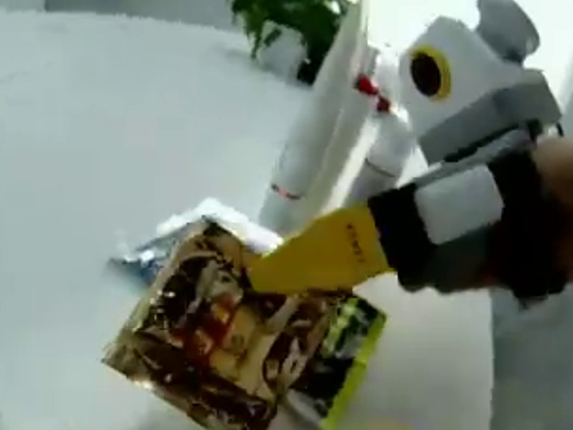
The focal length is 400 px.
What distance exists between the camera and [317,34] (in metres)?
0.986

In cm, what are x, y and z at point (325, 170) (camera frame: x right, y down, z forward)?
(3.4, -3.8, 34.5)

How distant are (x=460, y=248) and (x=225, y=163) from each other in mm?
286

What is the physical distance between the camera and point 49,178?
251 mm

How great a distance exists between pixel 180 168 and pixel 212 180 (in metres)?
0.030

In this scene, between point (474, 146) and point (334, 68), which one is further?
point (334, 68)

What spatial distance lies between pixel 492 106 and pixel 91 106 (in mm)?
384

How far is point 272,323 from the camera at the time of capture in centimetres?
13.7

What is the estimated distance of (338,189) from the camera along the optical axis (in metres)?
0.473

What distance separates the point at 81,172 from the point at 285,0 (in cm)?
87.3

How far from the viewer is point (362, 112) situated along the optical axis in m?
0.325

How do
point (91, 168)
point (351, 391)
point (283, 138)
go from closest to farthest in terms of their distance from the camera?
point (351, 391)
point (91, 168)
point (283, 138)

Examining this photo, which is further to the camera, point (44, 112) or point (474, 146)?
point (44, 112)

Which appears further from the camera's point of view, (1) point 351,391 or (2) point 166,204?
(2) point 166,204

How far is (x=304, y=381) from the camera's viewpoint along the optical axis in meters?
0.201

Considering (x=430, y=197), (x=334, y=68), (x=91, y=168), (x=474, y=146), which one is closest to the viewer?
(x=430, y=197)

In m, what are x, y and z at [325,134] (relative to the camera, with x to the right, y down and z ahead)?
(0.029, -0.057, 0.284)

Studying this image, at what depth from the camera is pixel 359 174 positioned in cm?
29.4

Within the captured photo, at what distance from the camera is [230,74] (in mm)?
812

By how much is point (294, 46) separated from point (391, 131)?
82.8cm

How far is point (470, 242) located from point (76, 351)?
0.173 meters

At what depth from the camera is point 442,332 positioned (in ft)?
1.033

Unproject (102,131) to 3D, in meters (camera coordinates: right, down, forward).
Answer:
(-0.170, -0.084, 0.346)
